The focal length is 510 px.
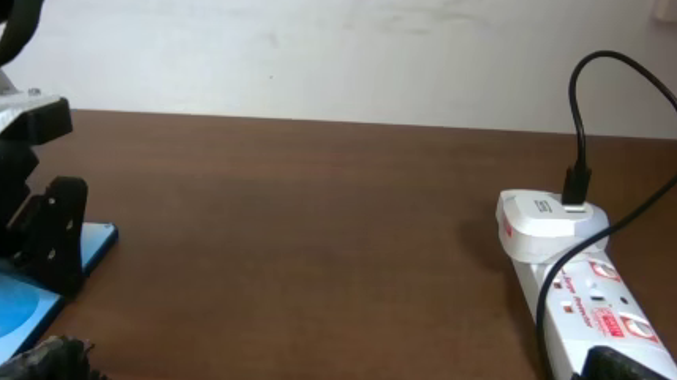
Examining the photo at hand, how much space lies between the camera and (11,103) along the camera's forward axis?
308mm

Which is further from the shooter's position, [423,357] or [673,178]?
[673,178]

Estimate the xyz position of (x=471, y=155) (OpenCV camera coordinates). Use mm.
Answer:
(146, -38, 562)

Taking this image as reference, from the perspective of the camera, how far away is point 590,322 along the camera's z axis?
30.9 cm

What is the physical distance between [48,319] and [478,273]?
296 millimetres

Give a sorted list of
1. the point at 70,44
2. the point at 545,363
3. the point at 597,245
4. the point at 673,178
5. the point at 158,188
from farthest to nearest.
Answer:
the point at 70,44
the point at 673,178
the point at 158,188
the point at 597,245
the point at 545,363

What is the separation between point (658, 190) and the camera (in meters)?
0.513

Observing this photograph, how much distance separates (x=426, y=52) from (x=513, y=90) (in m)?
0.114

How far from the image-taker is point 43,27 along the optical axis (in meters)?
0.580

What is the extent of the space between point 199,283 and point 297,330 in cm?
8.4

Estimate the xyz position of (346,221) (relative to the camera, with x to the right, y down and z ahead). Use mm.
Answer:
(7, 27, 440)

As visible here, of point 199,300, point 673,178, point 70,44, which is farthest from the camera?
point 70,44

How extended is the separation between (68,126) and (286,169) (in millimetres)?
216

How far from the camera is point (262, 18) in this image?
0.568 meters

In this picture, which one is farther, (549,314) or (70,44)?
(70,44)

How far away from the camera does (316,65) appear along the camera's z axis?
593 millimetres

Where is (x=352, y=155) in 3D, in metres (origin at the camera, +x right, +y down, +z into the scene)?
(0.015, -0.037, 0.550)

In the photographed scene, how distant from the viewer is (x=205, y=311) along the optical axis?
34.1cm

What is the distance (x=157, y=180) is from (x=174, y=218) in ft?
0.235

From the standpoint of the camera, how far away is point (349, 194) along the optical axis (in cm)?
47.7

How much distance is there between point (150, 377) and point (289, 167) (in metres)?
0.266

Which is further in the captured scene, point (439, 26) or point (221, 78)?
point (221, 78)

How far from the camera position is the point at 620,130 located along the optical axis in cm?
62.1
